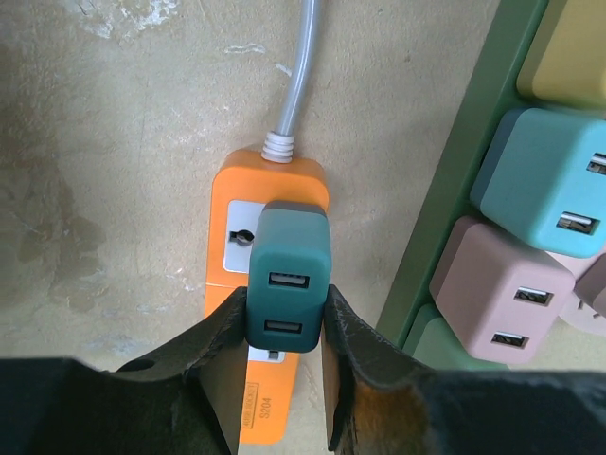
> how far is the orange power strip from the camera along each axis (x right, y down, z forward)? give three numbers in millimetres.
(-23, -20, 148)
> Provide the 3D position vector of the teal plug in the camera's frame, axes x right, y down, z forward, in millimetres.
(-5, 9, 112)
